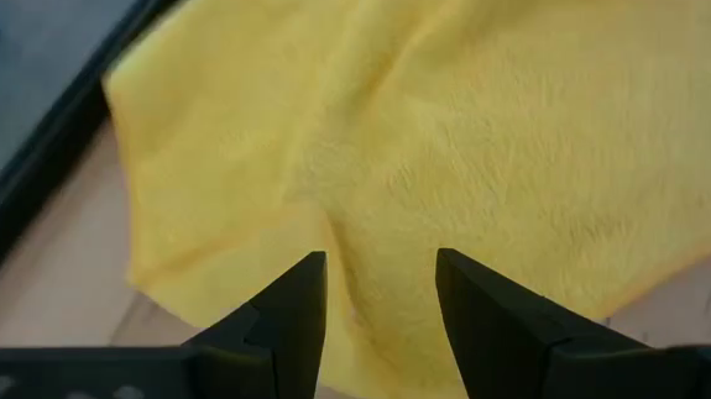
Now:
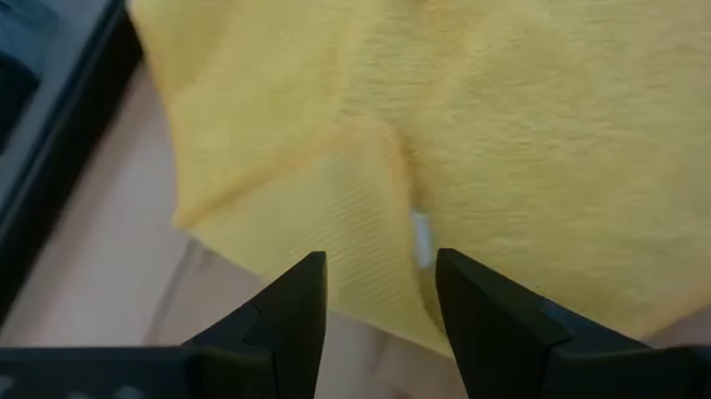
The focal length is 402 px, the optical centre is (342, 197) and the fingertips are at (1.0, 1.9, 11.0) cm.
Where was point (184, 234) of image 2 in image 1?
[131, 292]
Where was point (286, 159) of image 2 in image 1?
[236, 232]
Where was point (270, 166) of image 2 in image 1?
[221, 236]
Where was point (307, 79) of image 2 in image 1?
[258, 164]
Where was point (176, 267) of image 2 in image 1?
[120, 319]
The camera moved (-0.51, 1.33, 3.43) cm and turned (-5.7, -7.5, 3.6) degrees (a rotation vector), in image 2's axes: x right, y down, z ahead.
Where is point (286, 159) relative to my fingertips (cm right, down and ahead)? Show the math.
Same point in image 1: (236, 232)
Lens distortion: small
With the camera's turn undone = (236, 232) rotated by (5.7, 7.5, -3.6) degrees = (292, 196)
Shift in y = 196 − 159 = 37 px
Pixels from centre = 196 − 197 = -1 px
Depth = (focal length × move down − pixels from centre × move ahead) / shift = (402 × 1.33 − (-1) × 3.43) / 37 = (534.66 − (-3.43)) / 37 = 538.09 / 37 = 14.5 cm
Right of the camera = (x − centre x) × depth / focal length = (286 − 342) × 14.5 / 402 = -2.0 cm
Down from the camera = (y − centre y) × depth / focal length = (159 − 197) × 14.5 / 402 = -1.4 cm
Offset = (right, down, depth) − fingertips = (-2.0, -1.4, 14.5) − (1.0, 1.9, 11.0) = (-3.0, -3.3, 3.5) cm
Between the fingers? no
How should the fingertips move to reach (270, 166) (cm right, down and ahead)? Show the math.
Same point in image 1: (221, 236)
Lens distortion: small
With the camera's turn undone = (221, 236) rotated by (5.7, 7.5, -3.6) degrees = (278, 201)
Shift in y = 201 − 166 = 35 px
Pixels from centre = 201 − 197 = 4 px
Depth = (focal length × move down − pixels from centre × move ahead) / shift = (402 × 1.33 − 4 × 3.43) / 35 = (534.66 − 13.72) / 35 = 520.94 / 35 = 14.9 cm
Right of the camera = (x − centre x) × depth / focal length = (270 − 342) × 14.9 / 402 = -2.7 cm
Down from the camera = (y − centre y) × depth / focal length = (166 − 197) × 14.9 / 402 = -1.1 cm
Offset = (right, down, depth) − fingertips = (-2.7, -1.1, 14.9) − (1.0, 1.9, 11.0) = (-3.7, -3.0, 3.9) cm
Between the fingers? no
